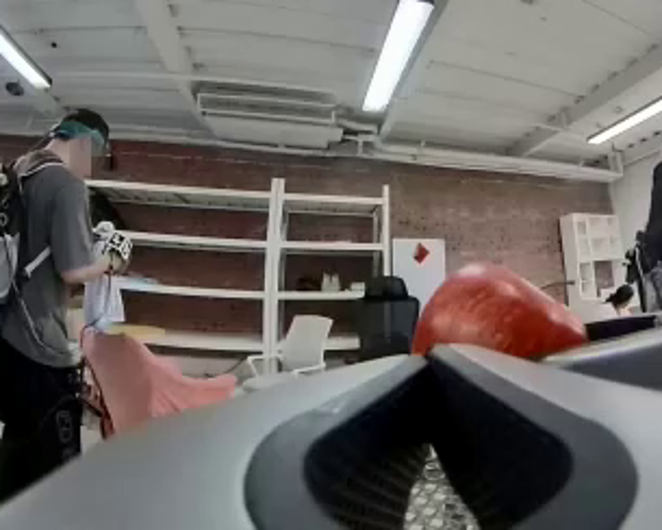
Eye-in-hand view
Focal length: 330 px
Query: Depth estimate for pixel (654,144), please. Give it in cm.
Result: Approx. 271.0 cm
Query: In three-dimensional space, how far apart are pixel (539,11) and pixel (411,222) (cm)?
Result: Approx. 238.5 cm
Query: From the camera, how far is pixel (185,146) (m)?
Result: Approx. 3.267 m
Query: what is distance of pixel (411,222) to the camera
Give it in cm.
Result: Approx. 343.7 cm
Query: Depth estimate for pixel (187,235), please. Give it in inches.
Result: Approx. 125.7 in
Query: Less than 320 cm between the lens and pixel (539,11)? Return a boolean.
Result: True
